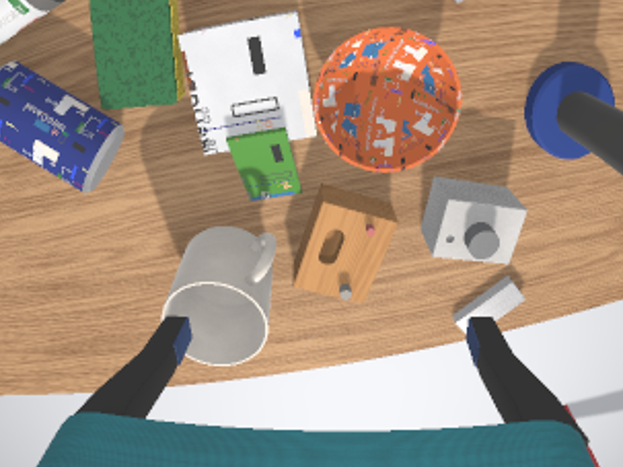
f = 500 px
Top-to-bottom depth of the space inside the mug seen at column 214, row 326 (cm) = 9
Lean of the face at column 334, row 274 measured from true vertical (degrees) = 87
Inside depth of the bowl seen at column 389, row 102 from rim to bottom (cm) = 5
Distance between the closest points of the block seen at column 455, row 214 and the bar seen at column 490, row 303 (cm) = 5
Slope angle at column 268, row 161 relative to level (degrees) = 31
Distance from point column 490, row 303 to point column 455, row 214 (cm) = 14
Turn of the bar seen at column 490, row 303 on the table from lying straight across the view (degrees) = 42
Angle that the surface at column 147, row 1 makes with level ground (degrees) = 0
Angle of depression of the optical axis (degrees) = 62
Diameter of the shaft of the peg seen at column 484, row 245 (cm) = 3
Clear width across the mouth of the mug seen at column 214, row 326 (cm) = 8
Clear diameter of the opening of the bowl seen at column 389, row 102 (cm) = 11
